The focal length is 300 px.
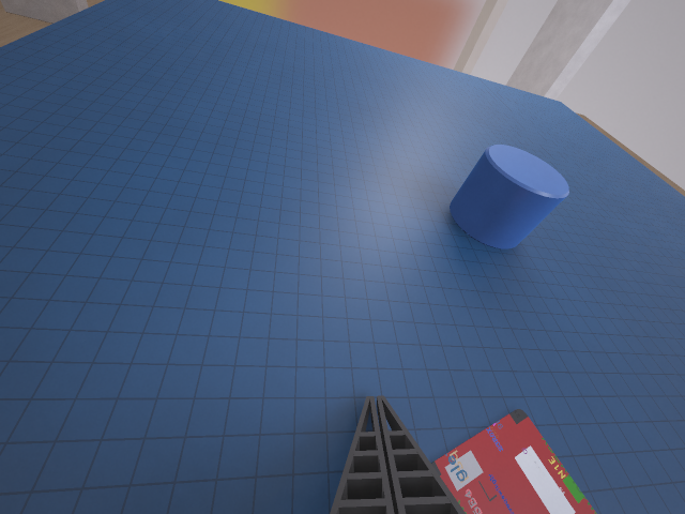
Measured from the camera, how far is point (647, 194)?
1.134 feet

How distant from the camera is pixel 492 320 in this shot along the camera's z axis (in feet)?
0.510

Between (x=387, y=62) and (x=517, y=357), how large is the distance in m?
0.439

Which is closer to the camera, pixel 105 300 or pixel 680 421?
pixel 105 300

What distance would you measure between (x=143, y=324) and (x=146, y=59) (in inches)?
9.86

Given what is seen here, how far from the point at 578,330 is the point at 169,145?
264mm

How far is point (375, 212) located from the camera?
190 millimetres

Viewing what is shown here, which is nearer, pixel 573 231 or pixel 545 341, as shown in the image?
pixel 545 341

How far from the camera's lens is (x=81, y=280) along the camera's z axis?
0.115 meters

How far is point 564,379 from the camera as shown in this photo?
143 mm

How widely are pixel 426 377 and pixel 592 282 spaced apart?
15.9 cm

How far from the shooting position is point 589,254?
0.224m

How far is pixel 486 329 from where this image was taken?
0.151 m

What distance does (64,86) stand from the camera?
193 mm

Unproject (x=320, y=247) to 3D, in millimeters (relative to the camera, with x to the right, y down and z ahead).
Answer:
(-12, -5, 158)

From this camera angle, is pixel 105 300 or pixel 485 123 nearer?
pixel 105 300

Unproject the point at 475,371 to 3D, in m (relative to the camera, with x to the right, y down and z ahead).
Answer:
(0.060, 0.051, 0.133)
